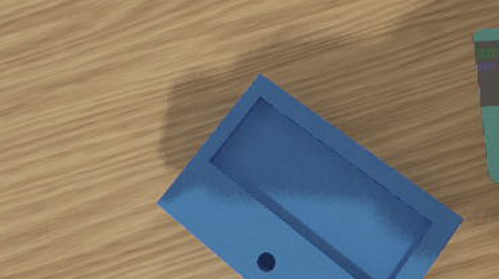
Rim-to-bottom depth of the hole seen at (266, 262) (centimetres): 0.8 cm
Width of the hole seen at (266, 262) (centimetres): 0.6 cm
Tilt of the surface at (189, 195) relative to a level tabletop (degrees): 0 degrees
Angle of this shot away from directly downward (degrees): 14 degrees
